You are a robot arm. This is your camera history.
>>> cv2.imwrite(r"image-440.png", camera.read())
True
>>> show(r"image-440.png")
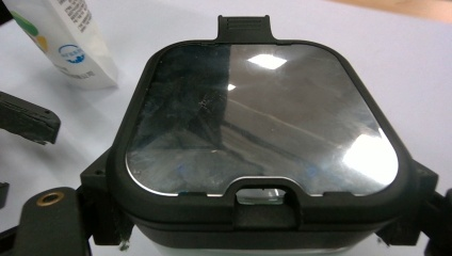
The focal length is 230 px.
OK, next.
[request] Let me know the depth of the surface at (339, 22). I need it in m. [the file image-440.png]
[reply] Around 0.245 m
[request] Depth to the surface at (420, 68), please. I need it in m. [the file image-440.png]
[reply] Around 0.196 m
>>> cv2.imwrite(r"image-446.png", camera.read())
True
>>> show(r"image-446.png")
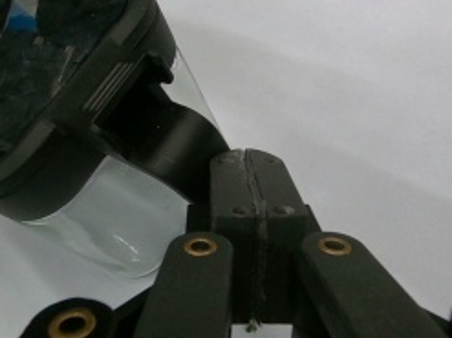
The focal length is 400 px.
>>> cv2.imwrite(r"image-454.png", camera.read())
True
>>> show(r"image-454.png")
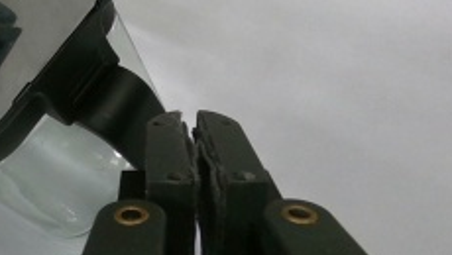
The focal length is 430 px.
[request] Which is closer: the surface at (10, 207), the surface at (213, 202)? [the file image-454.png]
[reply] The surface at (213, 202)
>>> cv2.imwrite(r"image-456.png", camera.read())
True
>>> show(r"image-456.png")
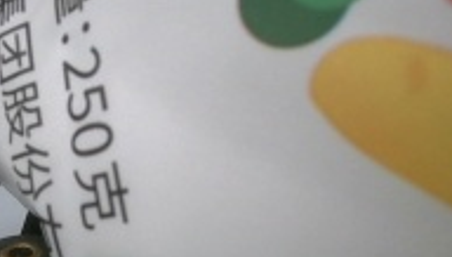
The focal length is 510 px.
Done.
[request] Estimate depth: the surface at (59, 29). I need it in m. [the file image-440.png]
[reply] Around 0.178 m
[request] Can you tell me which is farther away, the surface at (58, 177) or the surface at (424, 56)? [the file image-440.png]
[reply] The surface at (424, 56)
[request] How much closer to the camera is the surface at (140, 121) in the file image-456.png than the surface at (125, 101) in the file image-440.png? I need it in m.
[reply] 0.152 m
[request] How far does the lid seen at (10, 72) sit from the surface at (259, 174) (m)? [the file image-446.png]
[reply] Around 0.069 m
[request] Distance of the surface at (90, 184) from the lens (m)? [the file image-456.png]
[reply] Around 0.065 m
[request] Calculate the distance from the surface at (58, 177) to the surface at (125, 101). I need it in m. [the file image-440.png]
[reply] Around 0.081 m
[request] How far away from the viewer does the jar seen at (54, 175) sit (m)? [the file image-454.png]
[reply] Around 0.183 m
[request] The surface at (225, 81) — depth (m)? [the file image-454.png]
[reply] Around 0.196 m
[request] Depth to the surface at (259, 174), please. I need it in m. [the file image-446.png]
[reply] Around 0.095 m
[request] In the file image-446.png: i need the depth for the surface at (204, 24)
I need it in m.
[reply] Around 0.229 m
